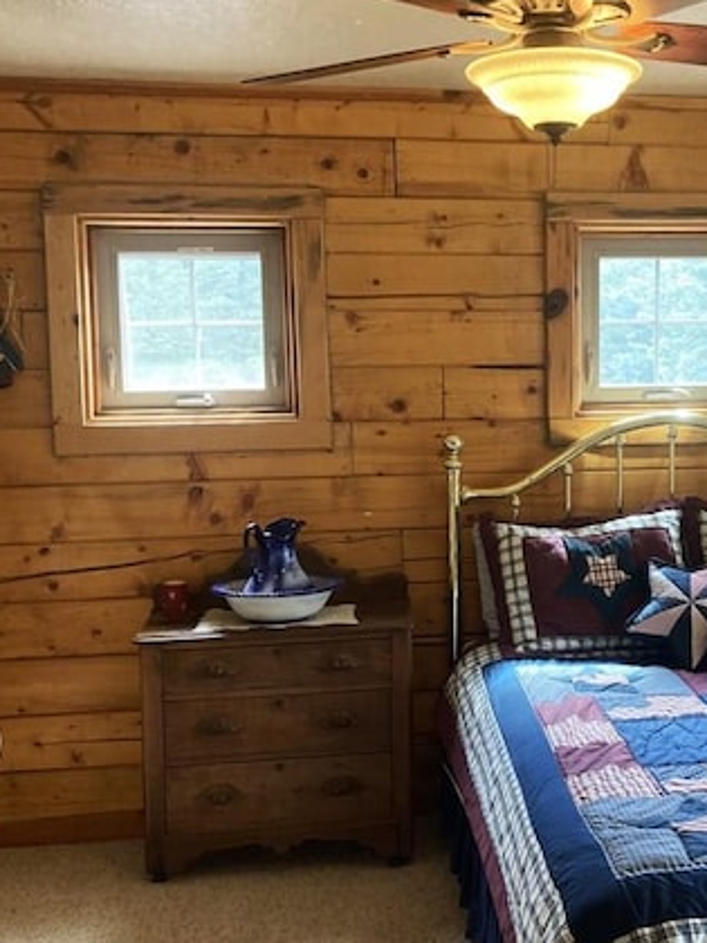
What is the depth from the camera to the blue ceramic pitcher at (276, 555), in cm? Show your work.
Edge pixels: (278, 518), (277, 593)
Actual size across the line of sight ≈ 21.4 cm
Size in the image = √((278 − 277)² + (593 − 518)²) = 75 px
Focal length ≈ 1190 px
Distance = focal length × actual size ÷ size in the image = 1190 × 21.4 ÷ 75 = 339.5 cm
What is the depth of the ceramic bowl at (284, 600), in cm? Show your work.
Edge pixels: (210, 588), (337, 586)
Actual size across the line of sight ≈ 35.3 cm
Size in the image = √((337 − 210)² + (588 − 586)²) = 127 px
Distance = focal length × actual size ÷ size in the image = 1190 × 35.3 ÷ 127 = 330.8 cm
